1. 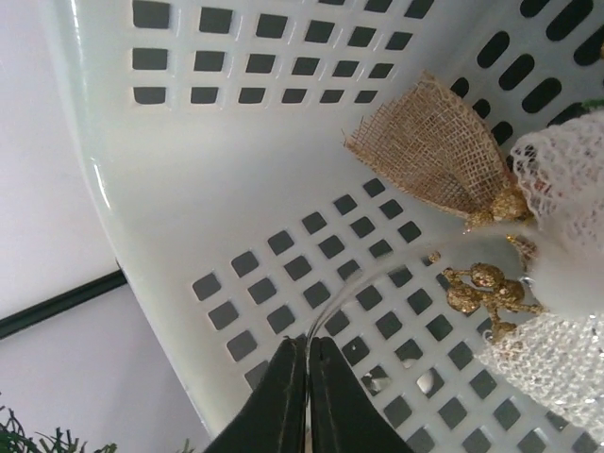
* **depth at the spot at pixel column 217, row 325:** 0.109 m.
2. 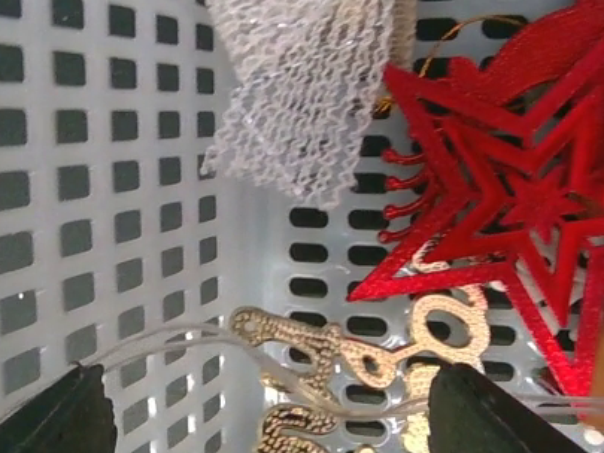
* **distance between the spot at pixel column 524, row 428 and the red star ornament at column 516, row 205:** 0.075 m.
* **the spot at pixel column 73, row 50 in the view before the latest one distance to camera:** 0.078 m.
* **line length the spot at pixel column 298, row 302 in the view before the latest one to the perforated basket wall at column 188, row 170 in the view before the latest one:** 0.054 m.
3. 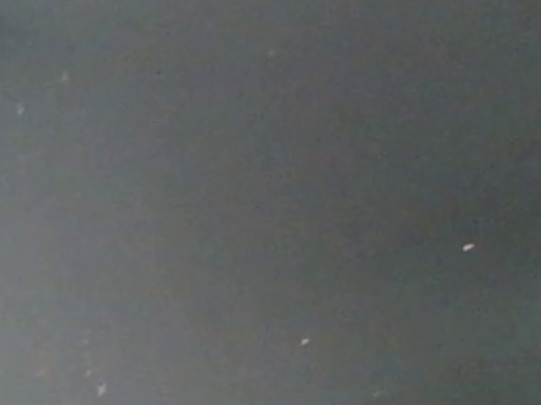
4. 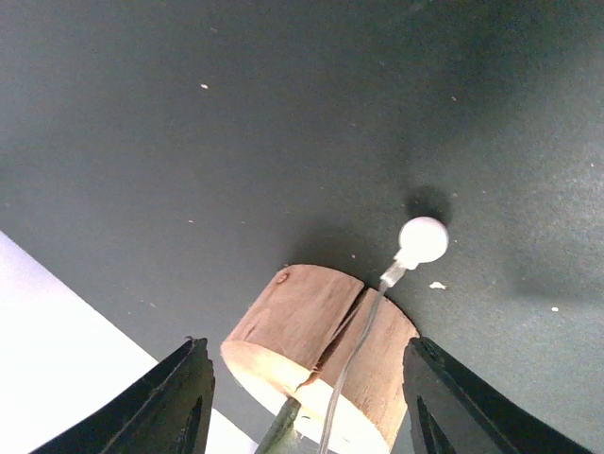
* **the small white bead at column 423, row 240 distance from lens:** 0.130 m.
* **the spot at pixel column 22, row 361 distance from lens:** 0.588 m.
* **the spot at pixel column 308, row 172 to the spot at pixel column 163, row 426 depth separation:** 0.081 m.
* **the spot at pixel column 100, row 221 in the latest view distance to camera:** 0.312 m.
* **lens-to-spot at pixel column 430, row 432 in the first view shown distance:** 0.107 m.
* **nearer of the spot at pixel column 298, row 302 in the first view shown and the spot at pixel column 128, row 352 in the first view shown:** The spot at pixel column 298, row 302 in the first view shown.
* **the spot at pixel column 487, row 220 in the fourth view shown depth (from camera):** 0.119 m.
